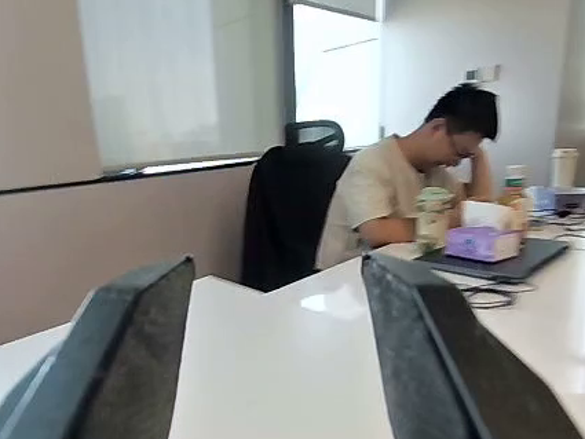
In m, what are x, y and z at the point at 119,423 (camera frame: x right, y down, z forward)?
(-0.026, 0.031, 0.061)

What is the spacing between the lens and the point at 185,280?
96 mm

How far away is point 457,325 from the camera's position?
65 mm

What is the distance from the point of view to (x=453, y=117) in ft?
4.015

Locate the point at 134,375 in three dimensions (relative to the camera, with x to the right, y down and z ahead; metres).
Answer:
(-0.025, 0.025, 0.066)

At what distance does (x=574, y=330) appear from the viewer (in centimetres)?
62.6

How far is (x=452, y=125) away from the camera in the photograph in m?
1.225

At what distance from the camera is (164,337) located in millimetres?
80

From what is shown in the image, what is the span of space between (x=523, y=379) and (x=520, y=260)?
958mm

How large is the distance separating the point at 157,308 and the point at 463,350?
5.3 cm

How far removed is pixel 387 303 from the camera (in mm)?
83

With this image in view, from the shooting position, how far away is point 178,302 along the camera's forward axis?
0.089m

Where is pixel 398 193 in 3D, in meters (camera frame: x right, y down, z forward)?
(0.319, -0.078, 1.264)

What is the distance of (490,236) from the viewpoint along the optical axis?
0.901 meters
